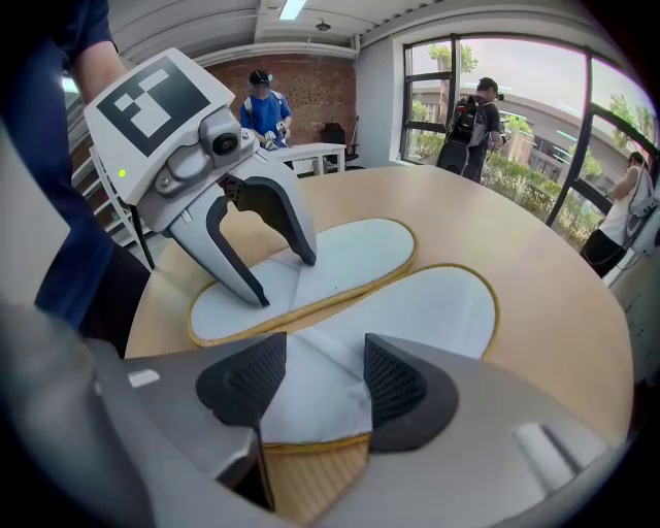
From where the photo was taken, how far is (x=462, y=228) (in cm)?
21.2

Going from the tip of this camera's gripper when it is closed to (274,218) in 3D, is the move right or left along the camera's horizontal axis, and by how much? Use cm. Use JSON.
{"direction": "left", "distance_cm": 4.7}

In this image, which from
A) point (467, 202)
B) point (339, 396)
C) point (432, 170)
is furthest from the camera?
point (432, 170)

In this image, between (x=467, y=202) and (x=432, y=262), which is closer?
(x=432, y=262)

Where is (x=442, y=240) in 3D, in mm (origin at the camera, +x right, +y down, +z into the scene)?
(161, -23, 190)

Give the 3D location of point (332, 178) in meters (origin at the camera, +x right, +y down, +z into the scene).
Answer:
(0.010, -0.218, 0.403)

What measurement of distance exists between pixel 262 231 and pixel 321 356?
19.6 cm

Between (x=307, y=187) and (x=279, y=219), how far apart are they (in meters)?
0.26

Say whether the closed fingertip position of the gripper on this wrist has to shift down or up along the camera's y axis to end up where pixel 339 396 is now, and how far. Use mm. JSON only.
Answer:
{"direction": "down", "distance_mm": 35}

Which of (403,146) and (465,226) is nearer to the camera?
(465,226)

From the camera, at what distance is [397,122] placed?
1.96m

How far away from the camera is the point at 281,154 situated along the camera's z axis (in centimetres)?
106.1

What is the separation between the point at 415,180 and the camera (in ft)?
1.28

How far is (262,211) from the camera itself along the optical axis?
0.498 feet

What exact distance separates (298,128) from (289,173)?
3232 millimetres

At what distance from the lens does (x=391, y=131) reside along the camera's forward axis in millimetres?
2051

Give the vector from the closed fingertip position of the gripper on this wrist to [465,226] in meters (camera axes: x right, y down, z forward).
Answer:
(0.245, -0.107, 0.109)

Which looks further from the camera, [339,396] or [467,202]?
[467,202]

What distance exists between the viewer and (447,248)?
7.01 inches

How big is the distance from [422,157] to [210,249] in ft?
10.05

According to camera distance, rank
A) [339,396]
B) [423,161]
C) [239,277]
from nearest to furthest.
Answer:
1. [339,396]
2. [239,277]
3. [423,161]

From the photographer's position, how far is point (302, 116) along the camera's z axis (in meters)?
2.22

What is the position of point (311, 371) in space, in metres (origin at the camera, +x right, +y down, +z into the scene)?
(-0.011, 0.078, 0.091)

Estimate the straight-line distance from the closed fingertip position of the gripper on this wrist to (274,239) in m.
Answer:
0.14

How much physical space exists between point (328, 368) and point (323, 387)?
0.01 meters

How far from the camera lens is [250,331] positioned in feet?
0.35

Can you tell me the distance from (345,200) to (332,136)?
10.058 ft
